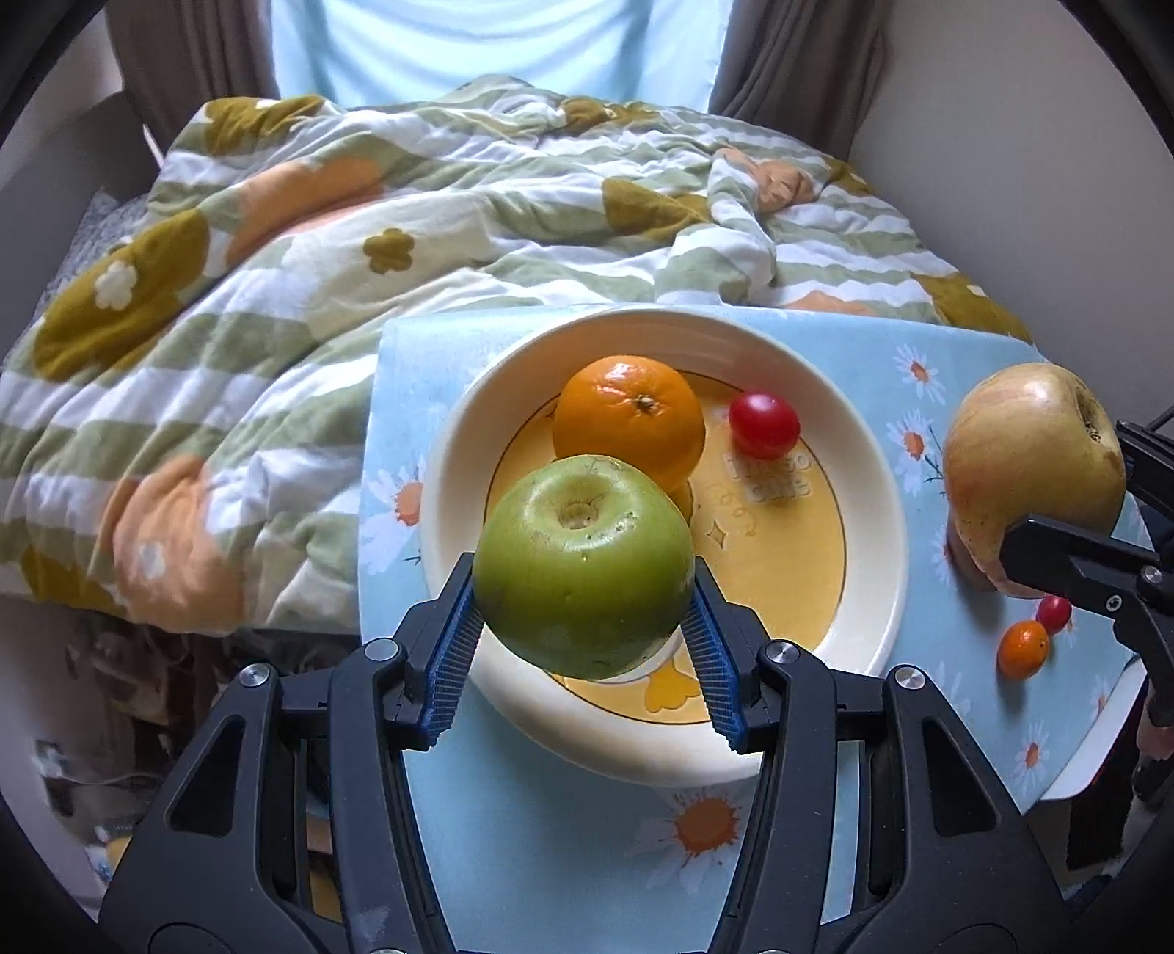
Comparing the cream bowl with the green apple, the object at greater depth is the cream bowl.
The true width of the green apple is 4.8 centimetres.
The real-world distance between the green apple at x=583, y=566 and the cream bowl at x=874, y=508 is approximately 16.2 centimetres.
